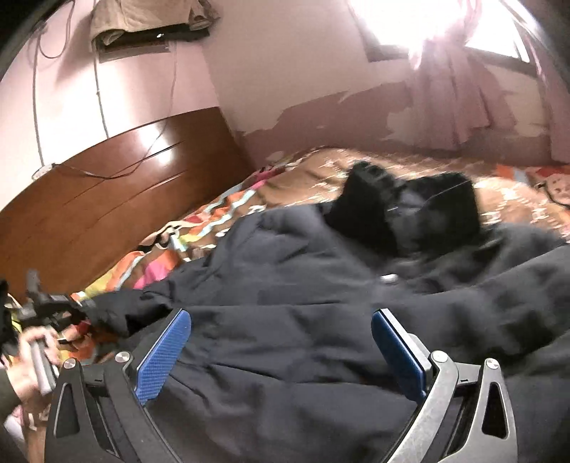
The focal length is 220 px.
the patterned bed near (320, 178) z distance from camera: 61.6cm
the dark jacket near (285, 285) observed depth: 22.5cm
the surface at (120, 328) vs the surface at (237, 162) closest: the surface at (120, 328)
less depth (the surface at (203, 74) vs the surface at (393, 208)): the surface at (393, 208)
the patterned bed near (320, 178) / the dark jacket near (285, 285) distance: 47.3cm
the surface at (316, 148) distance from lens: 86.0cm
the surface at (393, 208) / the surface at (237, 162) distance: 108.9cm
